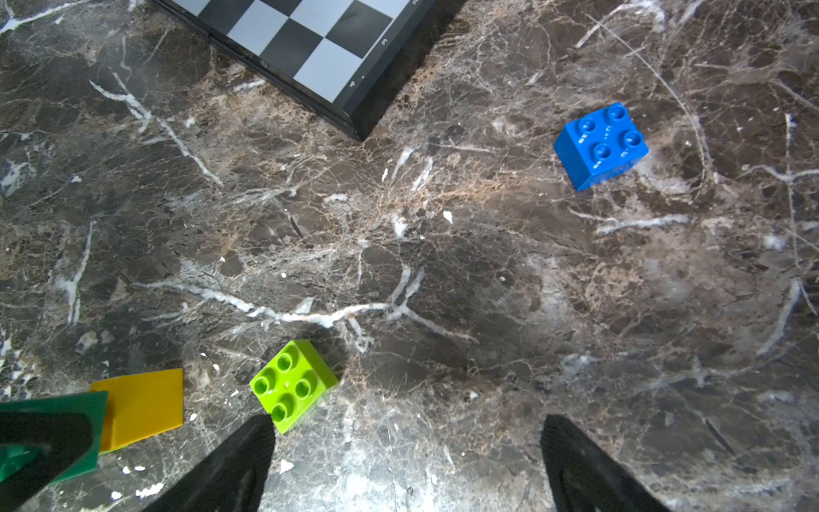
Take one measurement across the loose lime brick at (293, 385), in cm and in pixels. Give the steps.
True span ≈ 3.2 cm
Edge pixels: (270, 361), (313, 406)
Span in the image = √((313 − 270)² + (406 − 361)²) = 62 px
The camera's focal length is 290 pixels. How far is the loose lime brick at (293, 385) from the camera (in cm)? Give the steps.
Distance = focal length × true span ÷ span in the image = 290 × 3.2 ÷ 62 = 15.0 cm
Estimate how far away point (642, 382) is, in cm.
14.7
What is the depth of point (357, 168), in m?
0.194
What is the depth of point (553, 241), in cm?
16.8
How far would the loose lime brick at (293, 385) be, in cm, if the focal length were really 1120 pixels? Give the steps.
Distance = focal length × true span ÷ span in the image = 1120 × 3.2 ÷ 62 = 57.8 cm
